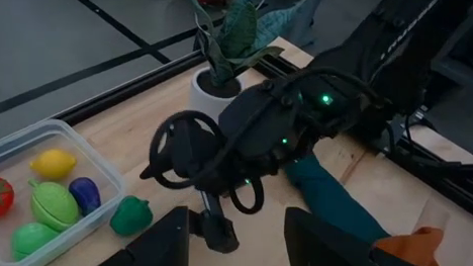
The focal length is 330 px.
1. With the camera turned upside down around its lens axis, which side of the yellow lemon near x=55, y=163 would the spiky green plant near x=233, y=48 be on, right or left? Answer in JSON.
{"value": "left"}
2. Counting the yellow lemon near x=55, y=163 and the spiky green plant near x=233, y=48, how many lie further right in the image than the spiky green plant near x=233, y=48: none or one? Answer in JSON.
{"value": "none"}
